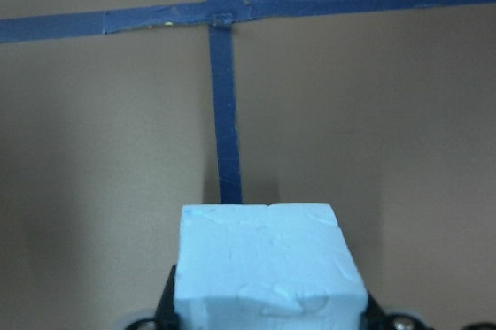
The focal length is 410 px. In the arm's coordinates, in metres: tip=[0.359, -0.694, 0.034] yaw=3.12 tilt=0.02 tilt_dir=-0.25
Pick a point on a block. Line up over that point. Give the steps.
Block: pixel (267, 279)
Where the gripper would land: (259, 285)
Offset right in the image ≈ 0.002 m
Offset up in the image ≈ 0.016 m
Image right, in the arm's axes = (cos(yaw), sin(yaw)) = (cos(3.12), sin(3.12)) = (-1.000, 0.022)
Image up, in the arm's axes = (-sin(yaw), cos(yaw)) = (-0.022, -1.000)
Move = offset right × image right + offset up × image up = 0.002 × (-1.000, 0.022) + 0.016 × (-0.022, -1.000) = (-0.002, -0.016) m
Target = tip + move = (0.359, -0.694) + (-0.002, -0.016) = (0.357, -0.710) m
Length of the move = √((-0.002)² + (-0.016)²) = 0.016 m
Lined up before moving (within 0.02 m)? 0.016 < 0.02, so yes
